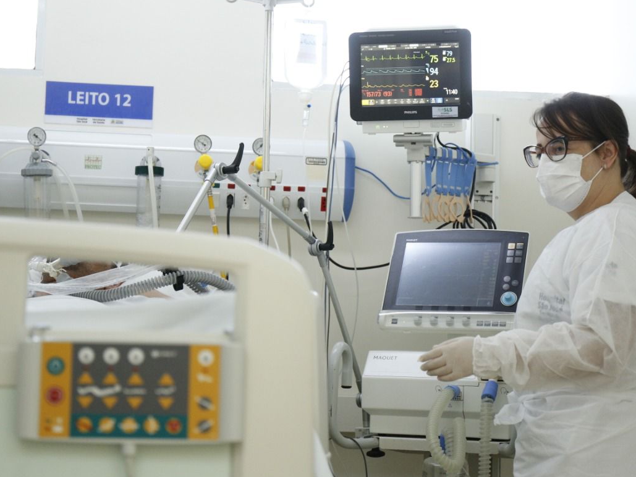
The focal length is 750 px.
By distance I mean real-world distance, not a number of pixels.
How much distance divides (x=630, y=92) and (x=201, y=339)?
2.61 metres

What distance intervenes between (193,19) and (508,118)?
4.54 ft

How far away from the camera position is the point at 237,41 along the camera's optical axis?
3.11m

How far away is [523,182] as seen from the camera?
3.18 metres

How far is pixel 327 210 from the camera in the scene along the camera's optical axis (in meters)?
2.89

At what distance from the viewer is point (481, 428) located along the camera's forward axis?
2.11 meters

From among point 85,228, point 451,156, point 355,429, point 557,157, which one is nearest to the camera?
point 85,228

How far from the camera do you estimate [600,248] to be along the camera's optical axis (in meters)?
1.81

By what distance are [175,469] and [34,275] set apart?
1.82m

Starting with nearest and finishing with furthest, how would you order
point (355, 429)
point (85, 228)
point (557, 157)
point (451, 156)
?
point (85, 228)
point (557, 157)
point (355, 429)
point (451, 156)

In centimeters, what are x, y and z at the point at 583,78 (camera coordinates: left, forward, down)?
(-117, 330, -71)

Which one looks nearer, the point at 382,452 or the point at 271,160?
the point at 382,452

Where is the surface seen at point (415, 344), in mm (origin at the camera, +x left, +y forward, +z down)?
(-397, 3064, 430)

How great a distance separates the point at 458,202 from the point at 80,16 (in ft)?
5.56

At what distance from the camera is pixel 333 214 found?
3044 millimetres

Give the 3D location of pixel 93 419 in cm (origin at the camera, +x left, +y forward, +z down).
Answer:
(23, 77, 18)

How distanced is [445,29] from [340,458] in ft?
5.60

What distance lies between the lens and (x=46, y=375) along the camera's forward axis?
767 millimetres

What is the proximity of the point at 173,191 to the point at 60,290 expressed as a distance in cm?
90

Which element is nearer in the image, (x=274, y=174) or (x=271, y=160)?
(x=274, y=174)

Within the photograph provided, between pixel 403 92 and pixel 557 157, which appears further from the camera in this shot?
pixel 403 92

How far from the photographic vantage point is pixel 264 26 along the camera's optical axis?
3.08 metres

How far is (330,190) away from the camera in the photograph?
9.82 feet
